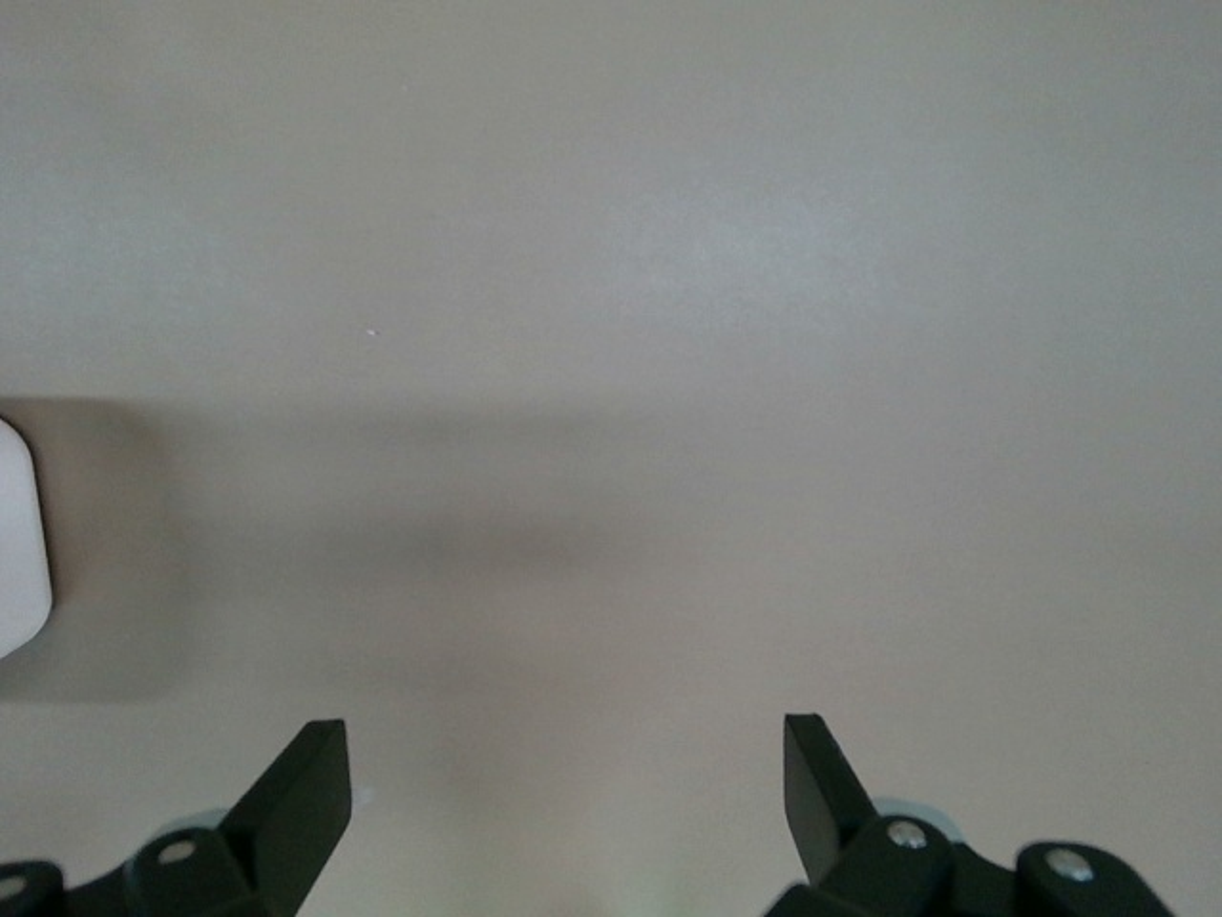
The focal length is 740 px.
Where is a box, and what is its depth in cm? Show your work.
Pixel: (20, 545)
Endpoints: (26, 442), (26, 644)
Apparent span = 644 − 442 = 202 px
True span ≈ 15.7 cm
Distance = focal length × true span ÷ apparent span = 740 × 15.7 ÷ 202 = 57.5 cm
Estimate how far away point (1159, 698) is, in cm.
59.3
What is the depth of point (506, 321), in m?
0.554
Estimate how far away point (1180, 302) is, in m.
0.535
